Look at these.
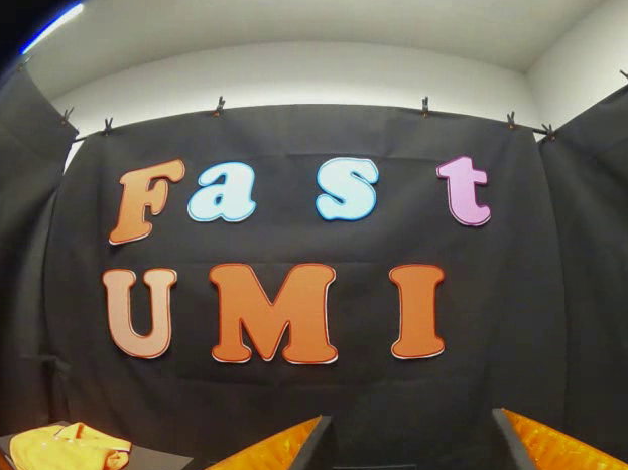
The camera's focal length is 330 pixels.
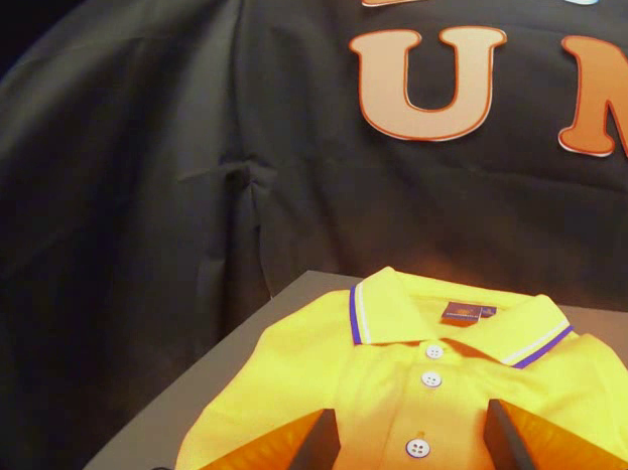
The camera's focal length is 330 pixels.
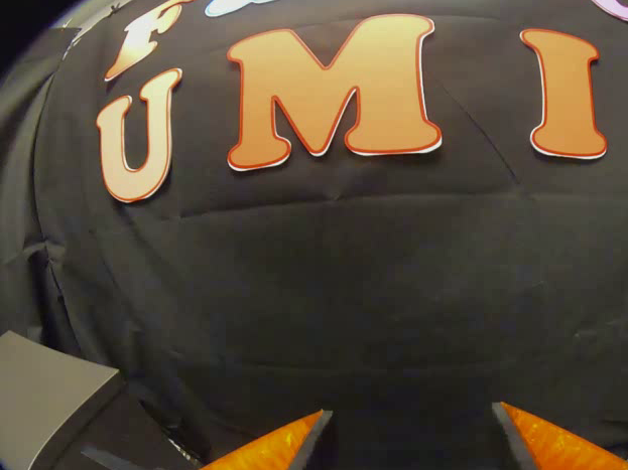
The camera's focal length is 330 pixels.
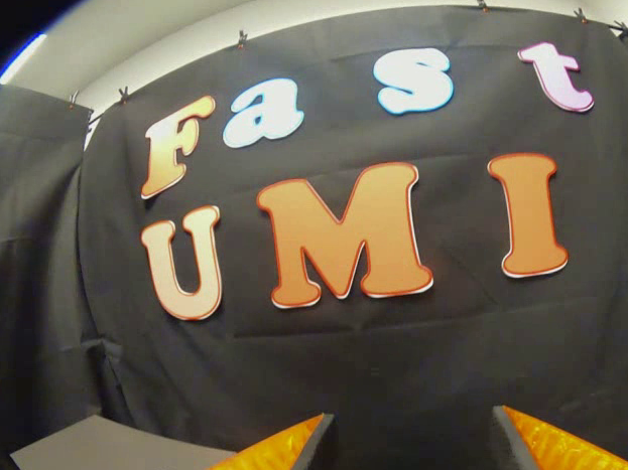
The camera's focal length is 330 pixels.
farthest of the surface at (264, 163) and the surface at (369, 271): surface at (264, 163)
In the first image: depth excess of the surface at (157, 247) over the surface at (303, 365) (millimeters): 146
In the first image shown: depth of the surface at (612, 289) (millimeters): 682
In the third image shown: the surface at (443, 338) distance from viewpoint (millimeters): 561
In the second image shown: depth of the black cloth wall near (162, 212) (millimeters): 666
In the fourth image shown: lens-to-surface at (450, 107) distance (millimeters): 692
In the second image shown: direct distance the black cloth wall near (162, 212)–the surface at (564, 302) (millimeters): 958
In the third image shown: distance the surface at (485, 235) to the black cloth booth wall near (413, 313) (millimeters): 213
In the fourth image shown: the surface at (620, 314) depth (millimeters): 497
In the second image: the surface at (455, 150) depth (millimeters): 615
